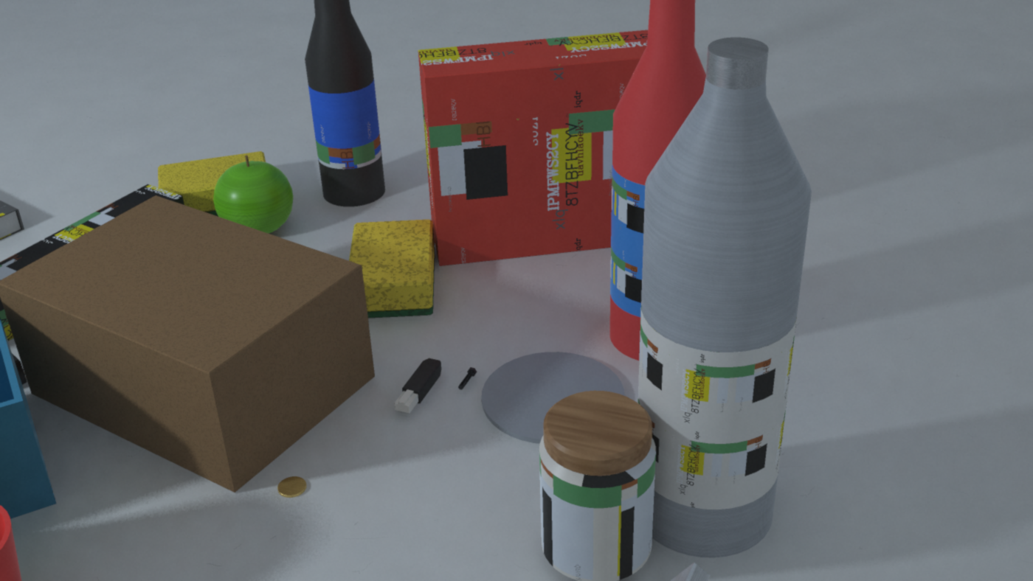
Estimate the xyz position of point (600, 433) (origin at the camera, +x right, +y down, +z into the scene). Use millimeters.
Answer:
(48, 81, 666)

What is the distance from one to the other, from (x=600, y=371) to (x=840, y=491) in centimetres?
19.8

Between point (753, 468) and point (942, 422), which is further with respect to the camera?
point (942, 422)

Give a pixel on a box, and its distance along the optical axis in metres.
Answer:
(192, 336), 0.762 metres

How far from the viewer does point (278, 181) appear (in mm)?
1044

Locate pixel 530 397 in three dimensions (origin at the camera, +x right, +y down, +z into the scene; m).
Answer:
(0.010, 0.078, 0.852)

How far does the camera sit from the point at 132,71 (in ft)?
4.642

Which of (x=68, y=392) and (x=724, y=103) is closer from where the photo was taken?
(x=724, y=103)

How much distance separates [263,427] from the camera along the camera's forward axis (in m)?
0.787

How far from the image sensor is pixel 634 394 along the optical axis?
2.816 feet

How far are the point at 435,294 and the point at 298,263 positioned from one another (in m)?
0.170

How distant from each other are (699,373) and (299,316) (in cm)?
28.5

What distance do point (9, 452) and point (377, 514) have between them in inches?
9.25

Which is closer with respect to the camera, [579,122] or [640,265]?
[640,265]

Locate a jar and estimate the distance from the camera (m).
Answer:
[597, 486], 0.657 m

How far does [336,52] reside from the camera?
1.033m

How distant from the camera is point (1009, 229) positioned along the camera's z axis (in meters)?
1.039

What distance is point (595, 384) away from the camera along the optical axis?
0.863m

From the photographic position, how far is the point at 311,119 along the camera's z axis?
50.42 inches
